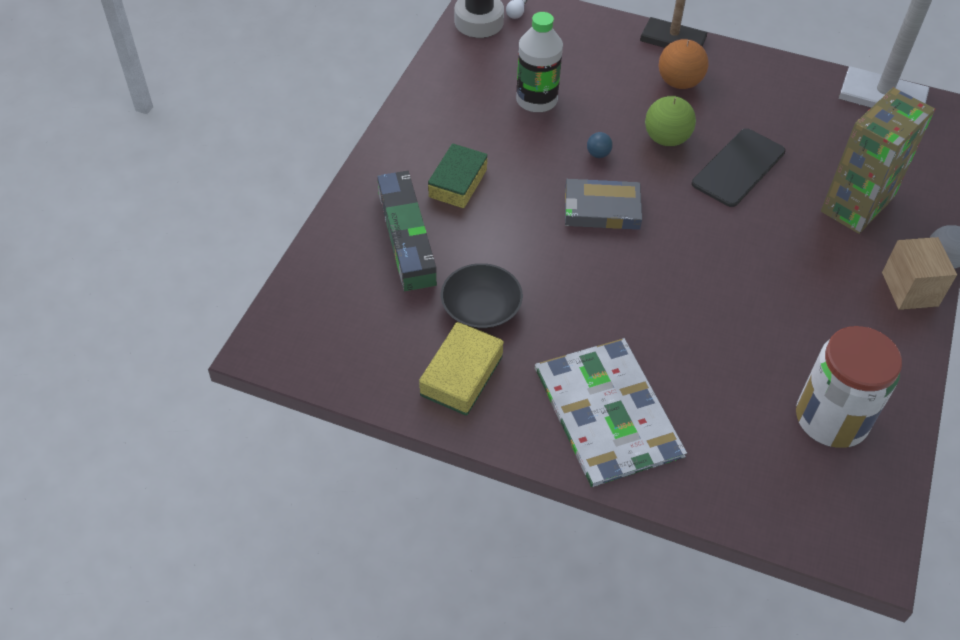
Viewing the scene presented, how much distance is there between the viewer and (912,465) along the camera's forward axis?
126.6 centimetres

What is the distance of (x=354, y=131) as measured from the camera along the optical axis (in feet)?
9.368

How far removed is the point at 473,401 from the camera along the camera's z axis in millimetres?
1298

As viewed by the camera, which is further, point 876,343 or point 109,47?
point 109,47

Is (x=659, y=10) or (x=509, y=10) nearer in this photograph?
(x=509, y=10)

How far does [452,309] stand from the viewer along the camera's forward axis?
4.532ft

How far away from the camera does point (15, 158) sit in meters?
2.773

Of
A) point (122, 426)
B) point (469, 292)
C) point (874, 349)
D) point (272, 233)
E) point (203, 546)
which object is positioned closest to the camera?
point (874, 349)

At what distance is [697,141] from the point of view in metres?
1.596

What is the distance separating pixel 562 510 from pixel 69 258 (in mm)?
1328

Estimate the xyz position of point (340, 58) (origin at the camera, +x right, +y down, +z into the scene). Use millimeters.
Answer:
(-395, -740, 3036)

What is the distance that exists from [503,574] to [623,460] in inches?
36.17

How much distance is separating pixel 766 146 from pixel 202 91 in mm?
1842

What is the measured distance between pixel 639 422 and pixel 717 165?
465 mm

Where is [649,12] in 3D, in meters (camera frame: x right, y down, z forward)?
(0.504, -0.914, 3.187)

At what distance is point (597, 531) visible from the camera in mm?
2159

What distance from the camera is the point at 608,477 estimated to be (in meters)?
1.239
